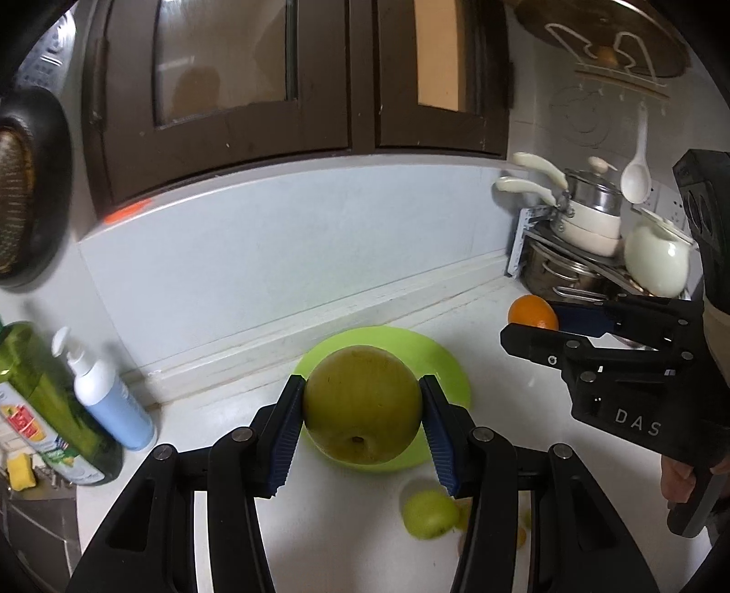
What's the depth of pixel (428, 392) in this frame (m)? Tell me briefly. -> 0.109 metres.
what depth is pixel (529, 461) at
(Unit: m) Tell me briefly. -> 0.065 metres from the camera.
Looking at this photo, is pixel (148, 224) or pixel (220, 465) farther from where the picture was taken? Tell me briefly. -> pixel (148, 224)
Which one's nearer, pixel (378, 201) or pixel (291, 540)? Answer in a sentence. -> Pixel (291, 540) is nearer the lens.
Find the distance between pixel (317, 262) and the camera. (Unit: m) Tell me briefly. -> Around 0.359 metres.
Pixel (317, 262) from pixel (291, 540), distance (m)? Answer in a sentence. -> They're about 0.326 metres apart.
